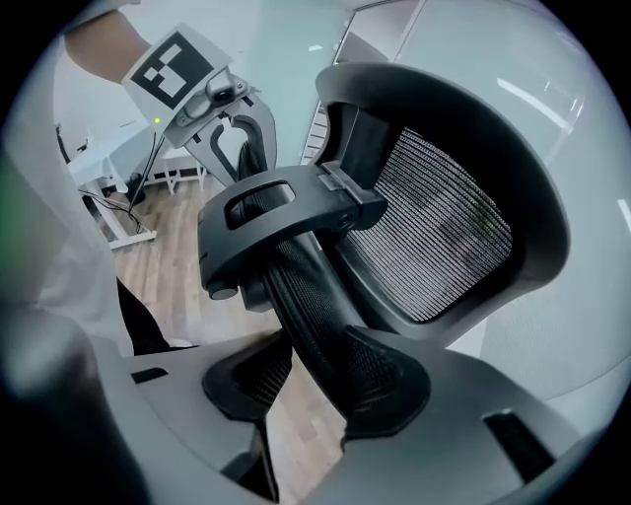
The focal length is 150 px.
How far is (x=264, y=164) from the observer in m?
0.173

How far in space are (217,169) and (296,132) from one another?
1.858m

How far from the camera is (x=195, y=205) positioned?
1118 mm

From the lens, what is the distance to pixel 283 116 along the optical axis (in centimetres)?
125.8

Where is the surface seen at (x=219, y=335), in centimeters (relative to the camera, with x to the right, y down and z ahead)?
(-53.4, 46.1, 67.0)

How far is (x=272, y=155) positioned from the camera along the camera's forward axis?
0.172 meters

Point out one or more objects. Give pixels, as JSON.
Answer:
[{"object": "backrest", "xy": [449, 222]}]

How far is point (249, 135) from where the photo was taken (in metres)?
0.153

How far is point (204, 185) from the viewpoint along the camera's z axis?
4.191 feet

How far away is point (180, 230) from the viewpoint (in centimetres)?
93.8

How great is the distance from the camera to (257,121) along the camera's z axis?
0.443 ft

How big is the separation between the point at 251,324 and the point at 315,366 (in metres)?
0.865

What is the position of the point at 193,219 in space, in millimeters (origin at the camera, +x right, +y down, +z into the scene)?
(-1037, -277, 1035)
